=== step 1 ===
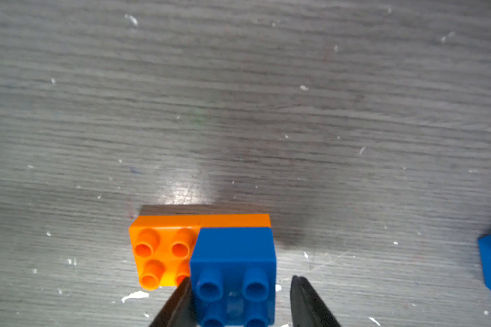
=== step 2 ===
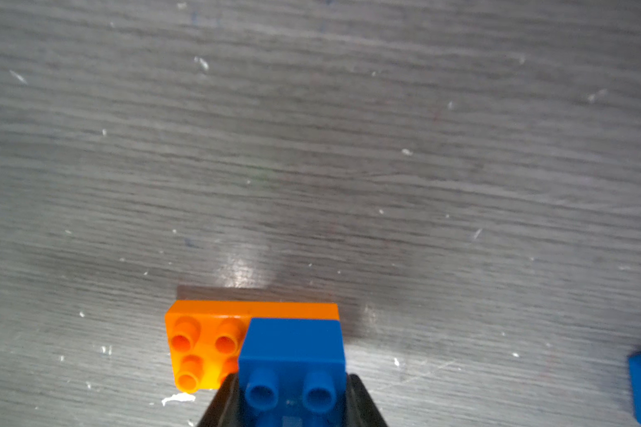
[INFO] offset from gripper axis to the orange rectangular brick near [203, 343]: left: 4cm; up: 1cm
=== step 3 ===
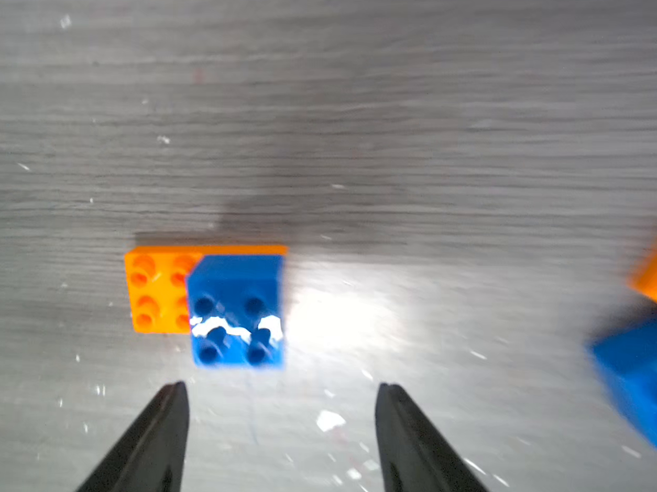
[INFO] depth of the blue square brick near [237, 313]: 11cm
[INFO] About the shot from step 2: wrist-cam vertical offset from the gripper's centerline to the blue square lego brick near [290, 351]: up: 2cm
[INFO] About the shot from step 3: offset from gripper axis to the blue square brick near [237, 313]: left: 2cm; up: 1cm
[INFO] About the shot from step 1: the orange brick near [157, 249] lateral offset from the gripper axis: left: 4cm
